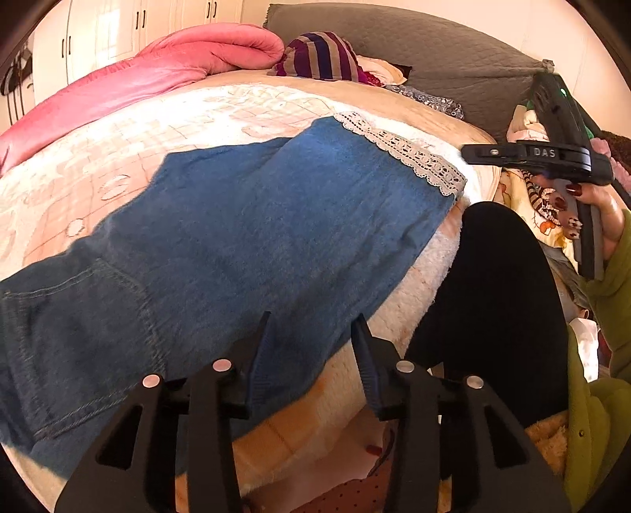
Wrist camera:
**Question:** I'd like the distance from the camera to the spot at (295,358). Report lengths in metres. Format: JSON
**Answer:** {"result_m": 0.119}

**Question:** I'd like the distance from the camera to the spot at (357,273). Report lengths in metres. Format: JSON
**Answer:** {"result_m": 0.157}

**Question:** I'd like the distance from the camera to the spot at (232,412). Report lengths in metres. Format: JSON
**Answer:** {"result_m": 0.063}

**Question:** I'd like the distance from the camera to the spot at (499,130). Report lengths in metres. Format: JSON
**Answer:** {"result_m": 0.804}

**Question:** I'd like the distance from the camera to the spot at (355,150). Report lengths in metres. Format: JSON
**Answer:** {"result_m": 0.261}

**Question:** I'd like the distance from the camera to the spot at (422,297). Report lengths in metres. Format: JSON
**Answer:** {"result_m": 0.191}

